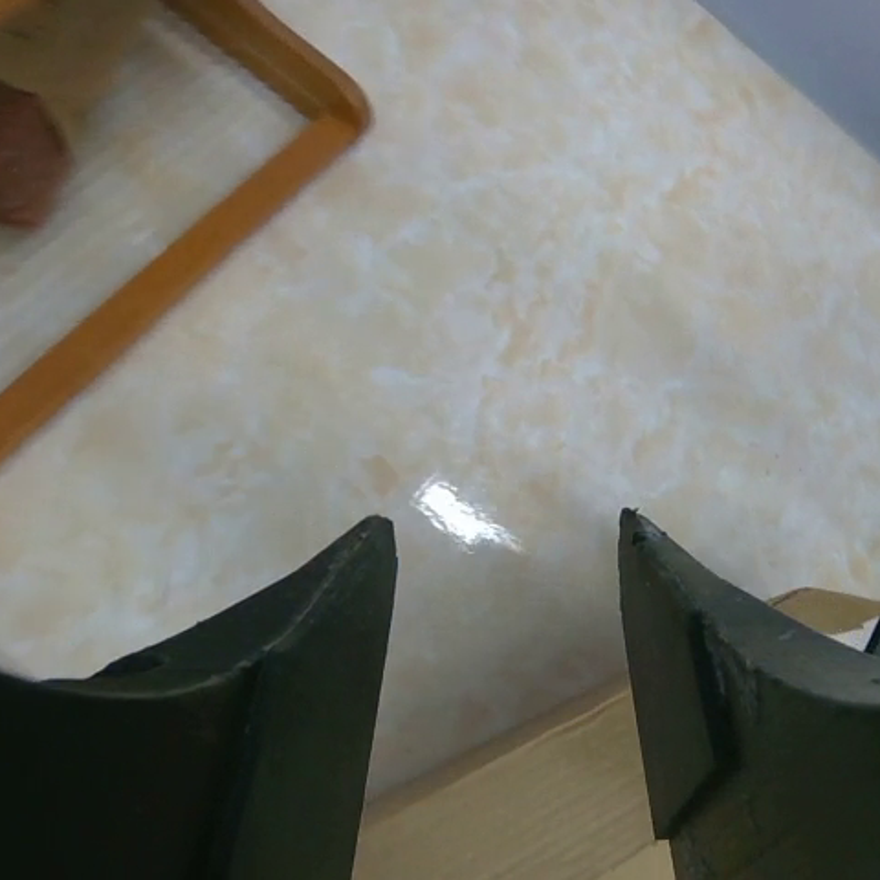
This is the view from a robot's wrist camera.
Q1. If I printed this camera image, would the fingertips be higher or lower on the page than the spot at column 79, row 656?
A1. In the camera image, the fingertips appear higher than the spot at column 79, row 656.

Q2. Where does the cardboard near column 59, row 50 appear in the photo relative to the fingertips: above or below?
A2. The cardboard near column 59, row 50 appears above the fingertips in the photo.

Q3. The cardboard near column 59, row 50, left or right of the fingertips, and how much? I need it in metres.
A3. Roughly 0.187 m to the left.

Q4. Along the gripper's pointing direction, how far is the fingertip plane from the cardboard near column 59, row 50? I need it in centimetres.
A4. Approximately 23.2 cm.

